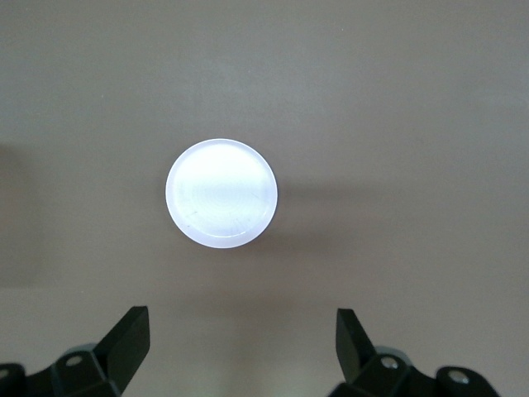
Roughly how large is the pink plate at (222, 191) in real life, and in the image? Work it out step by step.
Real span ≈ 18.6 cm
Opposite edges: (165, 193), (278, 193)
Span in the image = 278 - 165 = 113 px
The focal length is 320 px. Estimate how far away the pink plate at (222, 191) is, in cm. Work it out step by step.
Distance = focal length × real span / span in the image = 320 × 18.6 / 113 = 52.7 cm
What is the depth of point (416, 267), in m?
0.572
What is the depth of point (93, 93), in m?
0.510
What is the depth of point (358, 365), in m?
0.114
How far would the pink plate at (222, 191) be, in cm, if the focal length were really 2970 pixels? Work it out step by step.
Distance = focal length × real span / span in the image = 2970 × 18.6 / 113 = 488.9 cm
